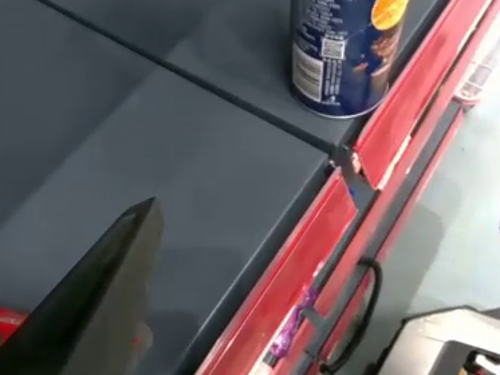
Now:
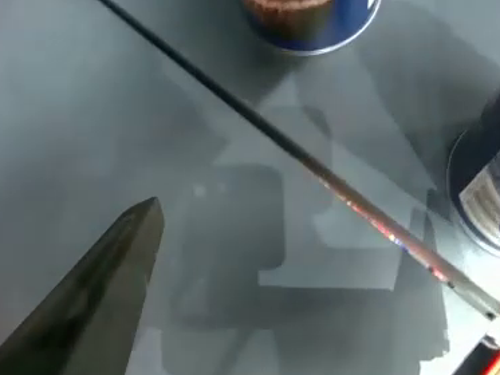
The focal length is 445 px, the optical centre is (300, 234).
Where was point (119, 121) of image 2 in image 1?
[68, 72]
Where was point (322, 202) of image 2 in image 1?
[213, 104]
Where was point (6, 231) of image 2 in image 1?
out of view
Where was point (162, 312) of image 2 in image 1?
[107, 178]
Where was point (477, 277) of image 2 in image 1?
[315, 132]
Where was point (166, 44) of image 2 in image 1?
[99, 27]
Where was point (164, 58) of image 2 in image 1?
[98, 35]
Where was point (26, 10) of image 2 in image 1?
out of view
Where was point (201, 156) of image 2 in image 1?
[128, 86]
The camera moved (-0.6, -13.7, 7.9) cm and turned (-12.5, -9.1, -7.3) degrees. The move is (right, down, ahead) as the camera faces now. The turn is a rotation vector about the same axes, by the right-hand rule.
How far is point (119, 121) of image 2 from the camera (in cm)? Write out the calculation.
Same point in image 1: (68, 72)
Lens distortion: small
With the camera's turn undone = (68, 72) rotated by (12.5, 9.1, 7.3) degrees = (160, -60)
Shift in y = -60 − 121 = -181 px
Pixels from centre = -60 − 234 = -294 px
Depth = (focal length × move down − pixels from centre × move ahead) ÷ shift = (445 × (-13.7) − (-294) × 7.9) ÷ (-181) = (-6096.5 − (-2322.6)) ÷ (-181) = -3773.9 ÷ (-181) = 20.9 cm
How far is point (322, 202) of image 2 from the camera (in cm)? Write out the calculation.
Same point in image 1: (213, 104)
Lens distortion: small
With the camera's turn undone = (213, 104) rotated by (12.5, 9.1, 7.3) degrees = (305, -14)
Shift in y = -14 − 202 = -216 px
Pixels from centre = -14 − 234 = -248 px
Depth = (focal length × move down − pixels from centre × move ahead) ÷ shift = (445 × (-13.7) − (-248) × 7.9) ÷ (-216) = (-6096.5 − (-1959.2)) ÷ (-216) = -4137.3 ÷ (-216) = 19.2 cm
